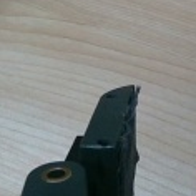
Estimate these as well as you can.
<question>Measure the straight-line distance from the spot at 195,185 to the spot at 105,15.
[A] 124 mm
[B] 245 mm</question>
<answer>A</answer>
<question>Measure the straight-line distance from the spot at 163,90 to the spot at 143,88. Give it in millimeters.</question>
<answer>11 mm</answer>
<question>Measure the straight-line distance from the spot at 62,102 to the spot at 83,186.
[A] 42 mm
[B] 134 mm
[C] 75 mm</question>
<answer>B</answer>
<question>At what distance from the camera does the spot at 163,90 appear?
[A] 93 mm
[B] 193 mm
[C] 45 mm
[D] 399 mm</question>
<answer>B</answer>
<question>What's farther from the viewpoint: the spot at 105,15 or the spot at 195,185?
[A] the spot at 195,185
[B] the spot at 105,15</question>
<answer>B</answer>
<question>how far away is the spot at 83,186 from the camera in this shot
[A] 68 mm
[B] 186 mm
[C] 41 mm
[D] 113 mm</question>
<answer>A</answer>
